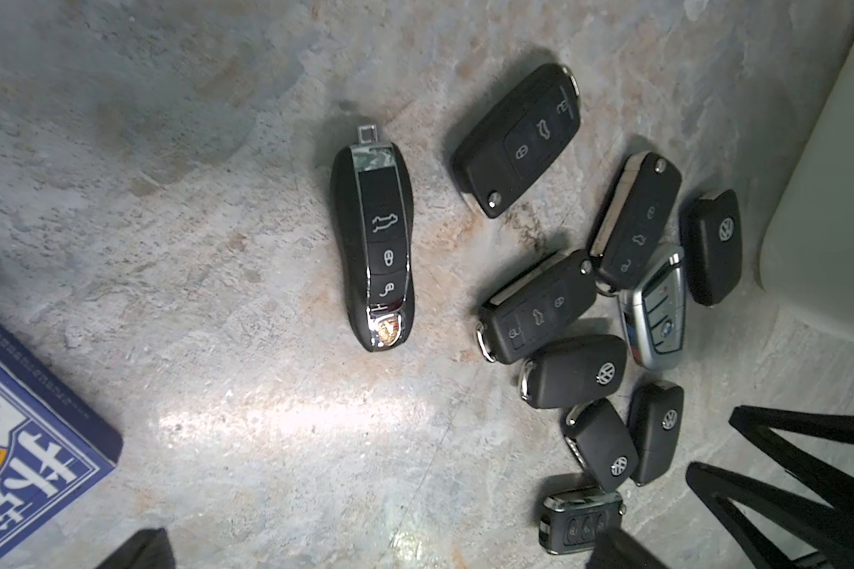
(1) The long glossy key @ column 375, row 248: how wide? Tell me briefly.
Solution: The long glossy key @ column 375, row 248: about 2.8 cm.
